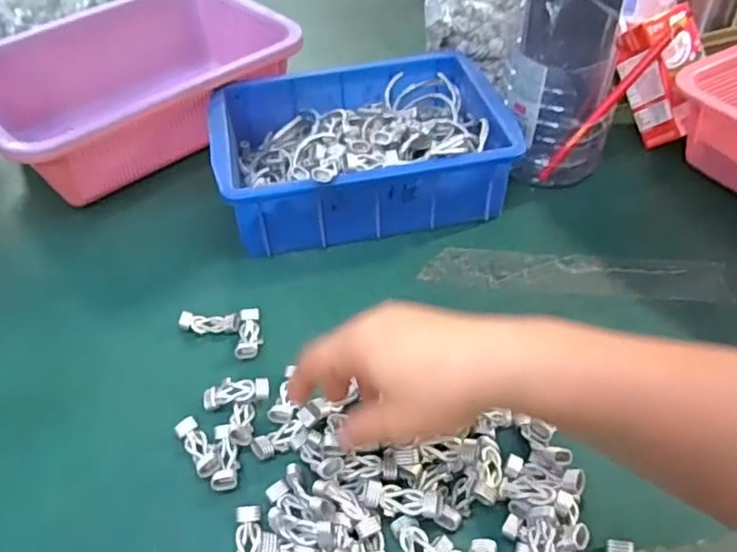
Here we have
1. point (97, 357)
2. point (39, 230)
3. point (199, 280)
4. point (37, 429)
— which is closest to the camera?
point (37, 429)

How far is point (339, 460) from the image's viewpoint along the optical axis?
0.353 metres

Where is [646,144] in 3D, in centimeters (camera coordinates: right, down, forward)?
(26.0, -12.1, 58.8)

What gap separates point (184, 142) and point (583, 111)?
1.181ft

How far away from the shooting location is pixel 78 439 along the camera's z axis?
390 mm

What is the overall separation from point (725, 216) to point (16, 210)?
0.638 m

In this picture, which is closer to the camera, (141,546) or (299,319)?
(141,546)

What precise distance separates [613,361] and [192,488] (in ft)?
0.828

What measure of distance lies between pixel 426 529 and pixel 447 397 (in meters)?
0.112

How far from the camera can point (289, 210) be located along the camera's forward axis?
478mm

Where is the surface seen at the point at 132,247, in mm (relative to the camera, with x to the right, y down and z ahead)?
(-209, -24, 535)

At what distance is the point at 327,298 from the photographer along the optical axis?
470 mm

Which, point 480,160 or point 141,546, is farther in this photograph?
point 480,160

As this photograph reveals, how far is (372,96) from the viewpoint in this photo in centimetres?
59.7

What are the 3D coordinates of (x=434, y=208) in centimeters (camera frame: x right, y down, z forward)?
(5.4, -5.4, 50.9)

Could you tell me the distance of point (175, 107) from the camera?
55.8cm

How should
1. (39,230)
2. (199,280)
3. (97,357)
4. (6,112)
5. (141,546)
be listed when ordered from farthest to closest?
(6,112) → (39,230) → (199,280) → (97,357) → (141,546)

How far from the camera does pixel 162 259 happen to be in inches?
20.49

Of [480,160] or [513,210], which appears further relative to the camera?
[513,210]

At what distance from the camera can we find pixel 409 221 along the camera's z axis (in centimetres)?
51.3

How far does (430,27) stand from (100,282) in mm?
398

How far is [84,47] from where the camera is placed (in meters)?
0.687

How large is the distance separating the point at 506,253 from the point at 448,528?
9.68 inches
